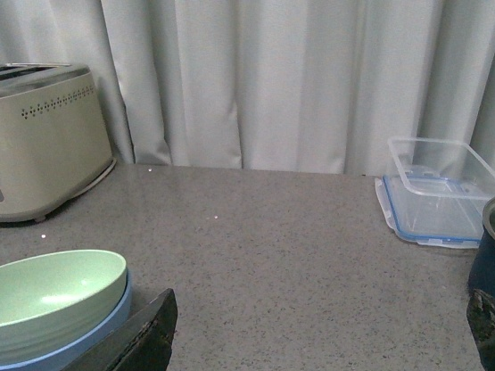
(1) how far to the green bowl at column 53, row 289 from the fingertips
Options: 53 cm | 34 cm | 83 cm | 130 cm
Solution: 34 cm
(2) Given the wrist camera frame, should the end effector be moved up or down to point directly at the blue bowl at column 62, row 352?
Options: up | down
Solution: down
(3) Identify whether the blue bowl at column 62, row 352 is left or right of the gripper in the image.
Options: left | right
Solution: left
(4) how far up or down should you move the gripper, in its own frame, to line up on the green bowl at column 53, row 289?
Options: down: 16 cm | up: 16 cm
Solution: down: 16 cm
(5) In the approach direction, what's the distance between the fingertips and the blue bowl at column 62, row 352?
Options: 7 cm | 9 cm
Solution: 9 cm
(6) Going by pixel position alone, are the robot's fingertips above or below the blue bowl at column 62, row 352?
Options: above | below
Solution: above
